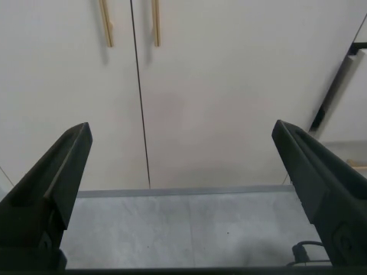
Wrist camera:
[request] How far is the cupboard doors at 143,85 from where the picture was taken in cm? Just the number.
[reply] 47.8
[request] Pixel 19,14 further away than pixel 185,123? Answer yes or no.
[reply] No
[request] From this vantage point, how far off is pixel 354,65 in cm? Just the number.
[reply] 50.4
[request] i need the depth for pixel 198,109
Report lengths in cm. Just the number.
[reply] 53.3
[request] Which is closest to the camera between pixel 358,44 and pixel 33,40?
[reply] pixel 33,40
